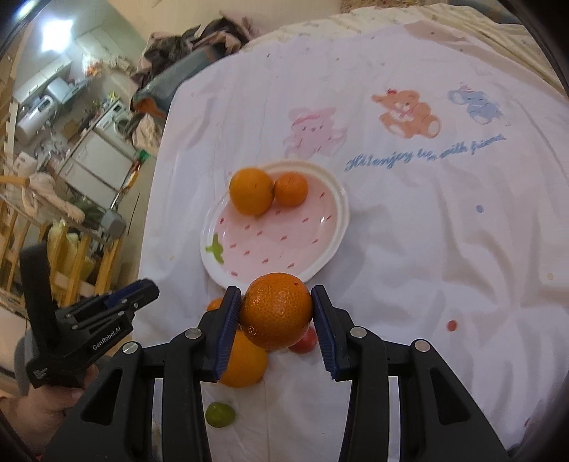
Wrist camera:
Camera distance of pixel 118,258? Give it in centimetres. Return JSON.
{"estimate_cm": 141.9}
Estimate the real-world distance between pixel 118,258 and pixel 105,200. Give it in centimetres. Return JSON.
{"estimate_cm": 95.7}
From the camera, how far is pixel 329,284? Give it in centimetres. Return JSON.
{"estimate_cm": 21.8}
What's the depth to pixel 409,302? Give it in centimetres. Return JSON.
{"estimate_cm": 17.1}
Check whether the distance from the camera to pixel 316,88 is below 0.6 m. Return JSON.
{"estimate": true}
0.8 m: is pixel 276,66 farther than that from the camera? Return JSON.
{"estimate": false}
